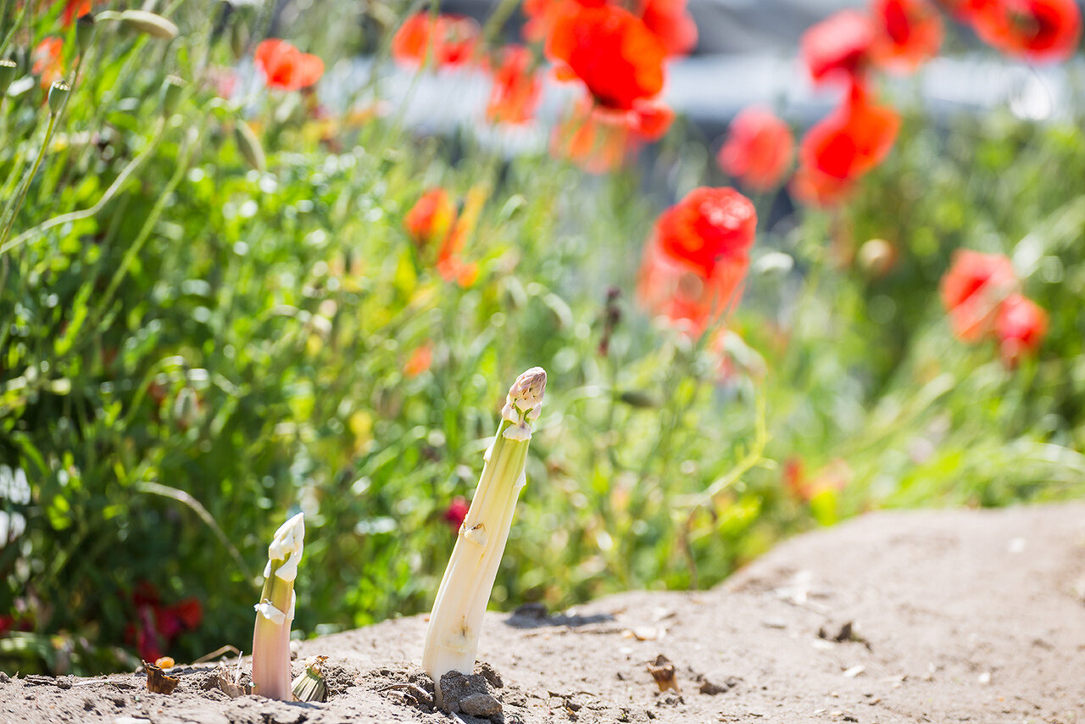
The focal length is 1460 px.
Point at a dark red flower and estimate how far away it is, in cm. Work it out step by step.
Location: (698, 258)
Edges: (670, 318), (731, 189)
Size in pixels = sqrt((731 - 670)^2 + (318 - 189)^2) = 143 px
Physical size: about 8.0 cm
Depth = focal length * physical size / size in pixels = 1460 * 8.0 / 143 = 81.7 cm
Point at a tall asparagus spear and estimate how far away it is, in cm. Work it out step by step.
Location: (484, 537)
Edges: (438, 703), (536, 367)
Size in pixels = sqrt((536 - 438)^2 + (703 - 367)^2) = 350 px
Physical size: about 13.3 cm
Depth = focal length * physical size / size in pixels = 1460 * 13.3 / 350 = 55.5 cm
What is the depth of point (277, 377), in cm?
72.8
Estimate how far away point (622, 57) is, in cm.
76.2
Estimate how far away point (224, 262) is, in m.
0.744
